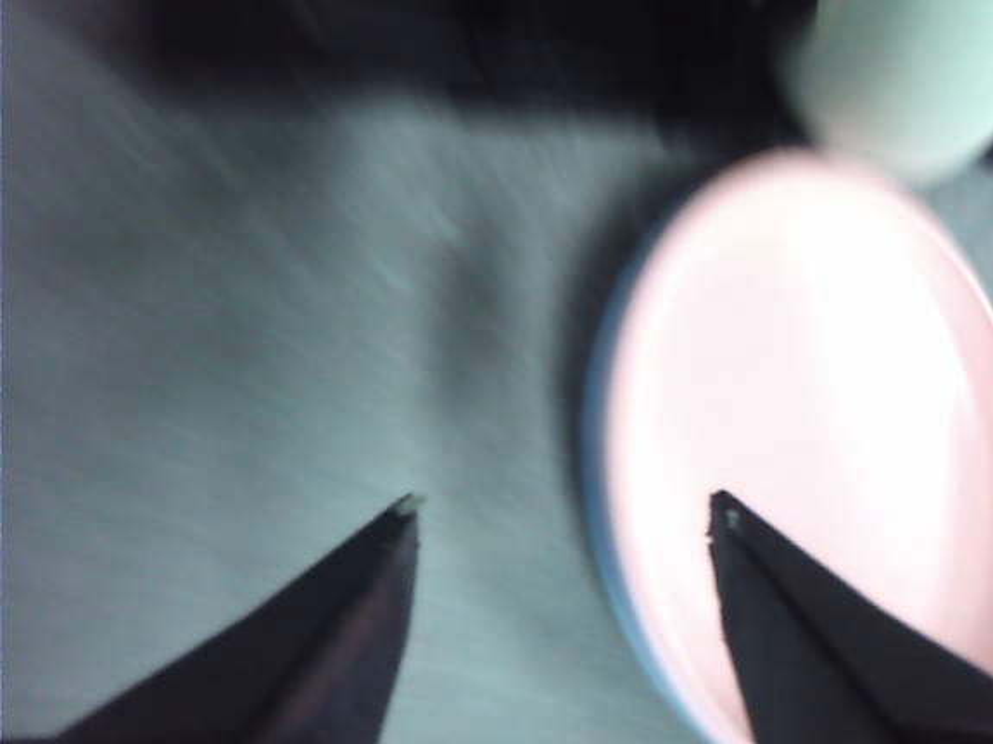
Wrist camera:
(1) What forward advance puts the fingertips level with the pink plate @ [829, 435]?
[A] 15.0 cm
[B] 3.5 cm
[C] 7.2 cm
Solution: A
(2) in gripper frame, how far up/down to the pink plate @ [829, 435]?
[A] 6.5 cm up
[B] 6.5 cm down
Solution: B
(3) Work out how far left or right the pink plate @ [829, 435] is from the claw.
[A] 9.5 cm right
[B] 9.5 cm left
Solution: A
